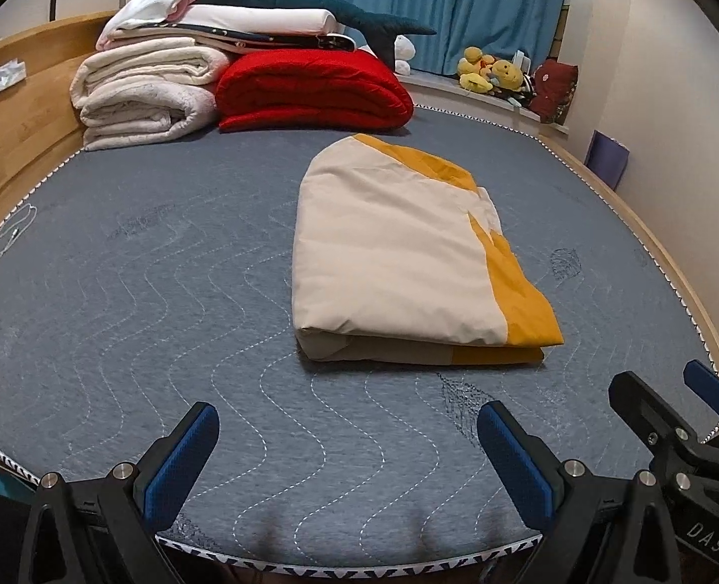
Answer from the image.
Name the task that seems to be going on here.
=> Folding bedding on a bed.
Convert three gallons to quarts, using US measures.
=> Three US gallons is 12 quarts.
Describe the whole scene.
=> A wide-angle view shows a bed with a grey quilted surface and a folded beige and yellow-orange cloth in the middle. More folded bedding, including white and red pieces, is piled at the far left, with blue curtains and some yellow plush toys behind. Dark gripper jaws with blue pads reach in from the bottom of the view.
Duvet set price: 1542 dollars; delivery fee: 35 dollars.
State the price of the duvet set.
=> The duvet set costs 1542 dollars.
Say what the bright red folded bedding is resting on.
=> The bright red folded bedding is resting on the grey mattress.
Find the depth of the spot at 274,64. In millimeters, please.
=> 637 millimetres
